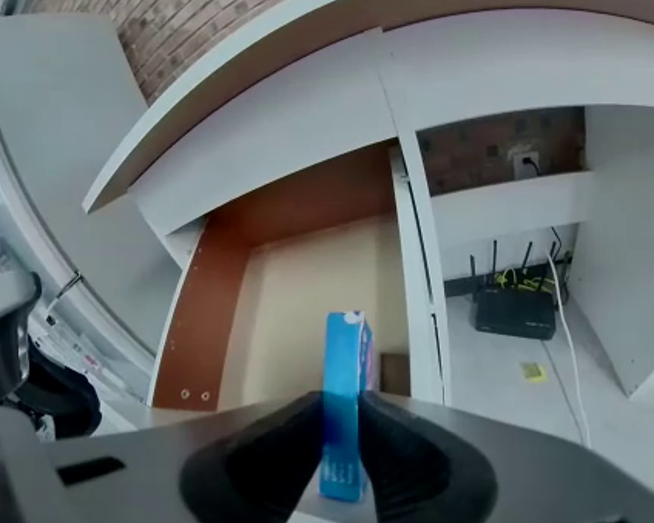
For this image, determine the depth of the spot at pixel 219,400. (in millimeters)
273 millimeters
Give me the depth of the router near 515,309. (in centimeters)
59.4 centimeters
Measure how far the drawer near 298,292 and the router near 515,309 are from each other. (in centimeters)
70.4 centimeters
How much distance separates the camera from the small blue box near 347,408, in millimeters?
99 millimeters
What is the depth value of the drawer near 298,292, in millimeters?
311 millimeters
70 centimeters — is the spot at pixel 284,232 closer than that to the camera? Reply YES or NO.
YES
